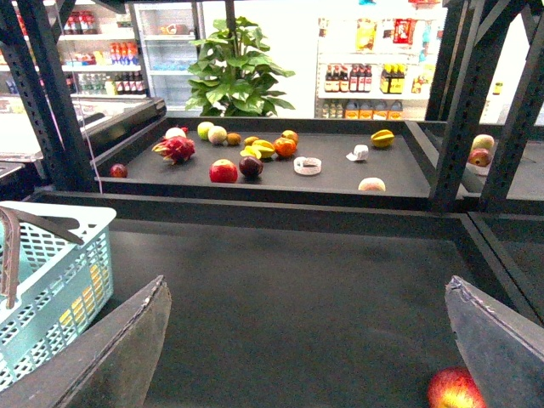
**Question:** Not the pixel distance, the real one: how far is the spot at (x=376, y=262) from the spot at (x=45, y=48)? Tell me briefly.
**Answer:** Roughly 0.921 m in a straight line.

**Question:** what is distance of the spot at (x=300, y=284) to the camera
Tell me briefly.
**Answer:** Depth: 0.713 m.

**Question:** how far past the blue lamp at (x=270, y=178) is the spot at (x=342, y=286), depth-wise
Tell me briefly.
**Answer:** I don't see the blue lamp anywhere in the frame.

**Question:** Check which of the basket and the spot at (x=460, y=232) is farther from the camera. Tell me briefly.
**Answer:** The spot at (x=460, y=232), by depth.

